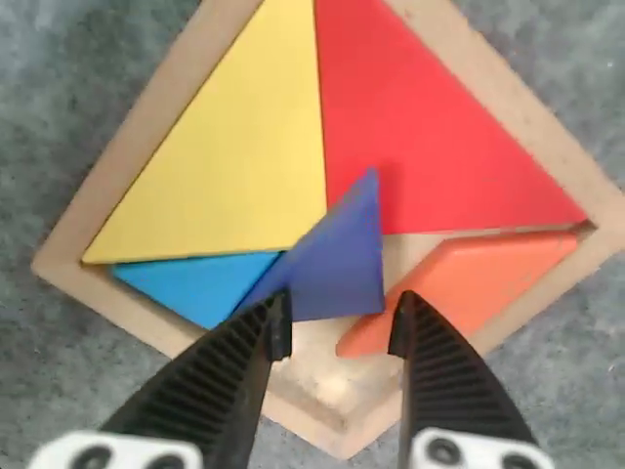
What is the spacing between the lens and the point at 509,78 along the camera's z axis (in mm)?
113

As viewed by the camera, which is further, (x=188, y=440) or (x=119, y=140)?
(x=119, y=140)

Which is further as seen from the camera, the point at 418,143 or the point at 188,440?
the point at 418,143

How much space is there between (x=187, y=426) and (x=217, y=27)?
9.1 centimetres

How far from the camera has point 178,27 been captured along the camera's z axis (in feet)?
0.38

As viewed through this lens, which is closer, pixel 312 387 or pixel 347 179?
pixel 347 179

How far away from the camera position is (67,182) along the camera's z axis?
5.19 inches

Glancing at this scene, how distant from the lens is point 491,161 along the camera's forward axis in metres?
0.12

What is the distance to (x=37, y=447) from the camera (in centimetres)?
17.7

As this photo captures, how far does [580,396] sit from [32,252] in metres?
0.20

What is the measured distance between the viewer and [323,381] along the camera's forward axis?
16.2 cm

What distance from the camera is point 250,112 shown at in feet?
0.39

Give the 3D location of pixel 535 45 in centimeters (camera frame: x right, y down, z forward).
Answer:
(6.0, -4.9, 11.8)

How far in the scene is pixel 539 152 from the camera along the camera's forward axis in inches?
4.73

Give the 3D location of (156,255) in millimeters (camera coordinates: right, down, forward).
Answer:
(-46, 8, 135)

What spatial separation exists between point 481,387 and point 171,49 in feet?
0.35

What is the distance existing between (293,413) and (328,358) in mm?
25
